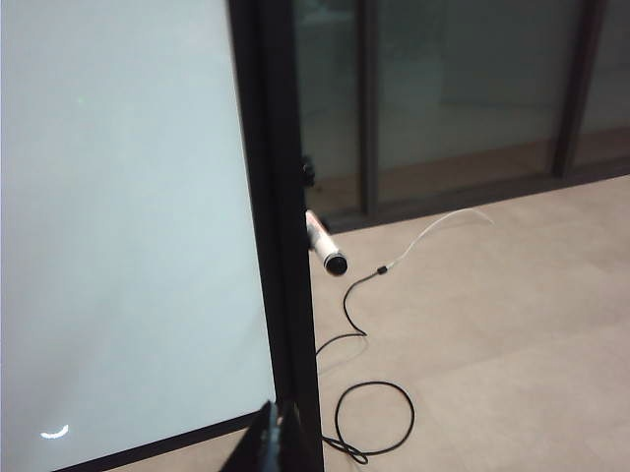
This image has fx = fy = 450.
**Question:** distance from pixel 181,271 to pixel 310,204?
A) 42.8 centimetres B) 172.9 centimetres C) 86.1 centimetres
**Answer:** B

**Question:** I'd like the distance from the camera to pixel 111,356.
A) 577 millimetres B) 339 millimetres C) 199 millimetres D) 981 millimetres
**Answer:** B

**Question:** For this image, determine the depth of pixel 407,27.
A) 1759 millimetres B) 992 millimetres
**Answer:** A

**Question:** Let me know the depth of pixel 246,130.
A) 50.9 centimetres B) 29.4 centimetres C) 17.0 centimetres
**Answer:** B

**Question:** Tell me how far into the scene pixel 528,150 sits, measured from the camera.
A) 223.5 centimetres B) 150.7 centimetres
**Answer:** A

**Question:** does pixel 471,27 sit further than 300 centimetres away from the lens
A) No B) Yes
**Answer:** A

